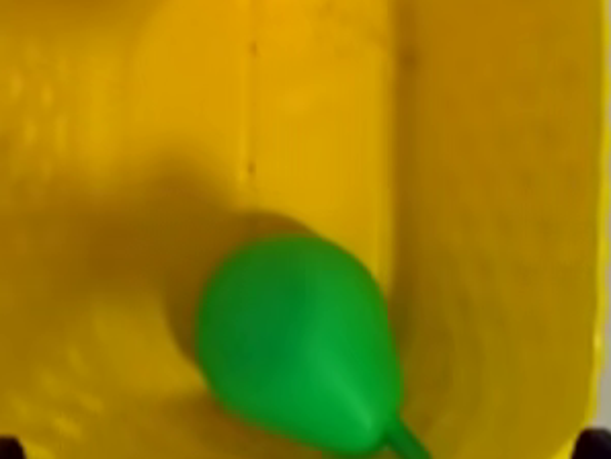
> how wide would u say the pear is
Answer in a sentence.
My estimate is 6.3 centimeters.
